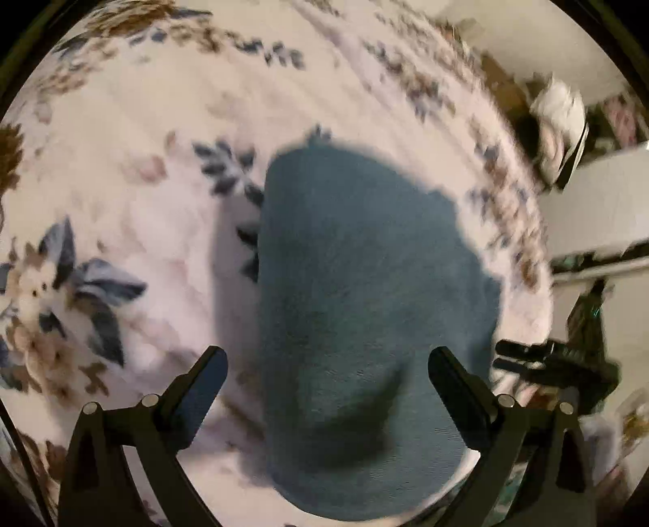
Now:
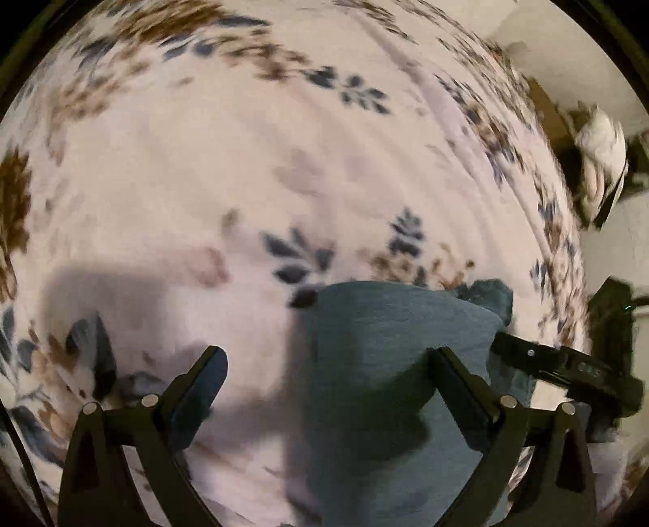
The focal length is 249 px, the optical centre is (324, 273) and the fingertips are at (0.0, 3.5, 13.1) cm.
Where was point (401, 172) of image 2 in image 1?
[313, 103]
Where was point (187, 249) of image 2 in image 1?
[137, 160]
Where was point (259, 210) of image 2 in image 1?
[194, 130]
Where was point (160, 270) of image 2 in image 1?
[117, 177]
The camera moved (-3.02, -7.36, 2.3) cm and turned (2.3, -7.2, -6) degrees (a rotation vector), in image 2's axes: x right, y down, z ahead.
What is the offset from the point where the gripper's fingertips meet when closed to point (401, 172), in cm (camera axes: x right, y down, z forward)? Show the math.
In image 1: (313, 103)
Lens distortion: too large to triangulate
Estimated depth ≈ 18.0 cm
Right of the camera ≈ 6.1 cm
Down from the camera ≈ -8.0 cm
Offset = (right, down, depth) - fingertips = (6.1, -8.0, 18.0) - (0.0, 3.5, 13.1) = (6.1, -11.5, 4.9) cm
Would closing now pinch that exact spot? no
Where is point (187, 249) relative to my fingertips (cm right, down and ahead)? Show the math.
In image 1: (137, 160)
Lens distortion: too large to triangulate
Estimated depth ≈ 12.0 cm
Right of the camera ≈ -7.4 cm
Down from the camera ≈ -1.3 cm
Offset = (right, down, depth) - fingertips = (-7.4, -1.3, 12.0) - (0.0, 3.5, 13.1) = (-7.4, -4.8, -1.1) cm
Would closing now pinch that exact spot? no
